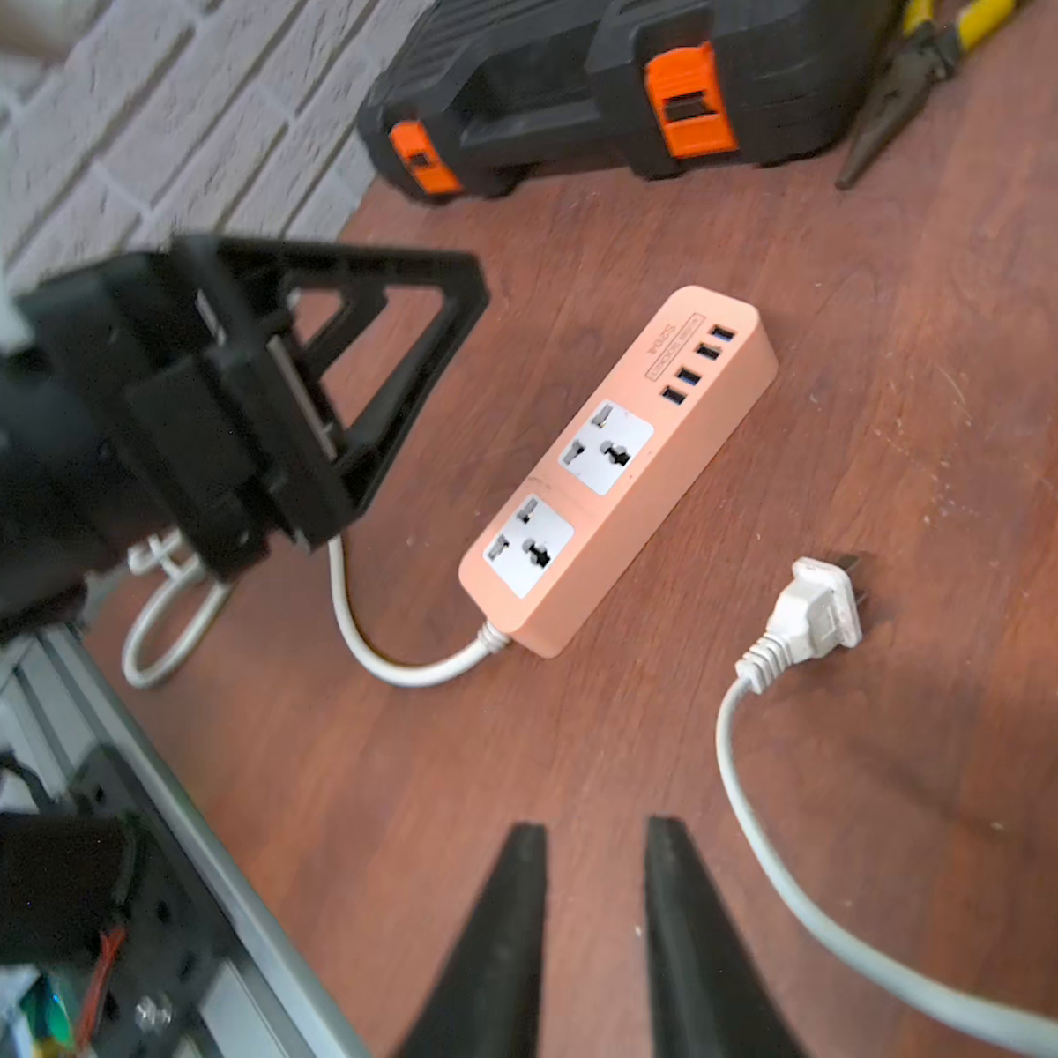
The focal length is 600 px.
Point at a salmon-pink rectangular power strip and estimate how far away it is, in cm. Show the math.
Pixel: (572, 526)
Edges: (494, 625), (748, 304)
Span in pixels = √((748 - 494)² + (625 - 304)²) = 409 px
Actual span ≈ 15.9 cm
Distance from the camera = focal length × actual span / span in pixels = 600 × 15.9 / 409 = 23.3 cm
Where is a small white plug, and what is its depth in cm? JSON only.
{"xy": [814, 619], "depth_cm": 18.9}
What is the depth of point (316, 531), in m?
0.15
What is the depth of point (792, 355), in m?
0.26
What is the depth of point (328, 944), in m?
0.25
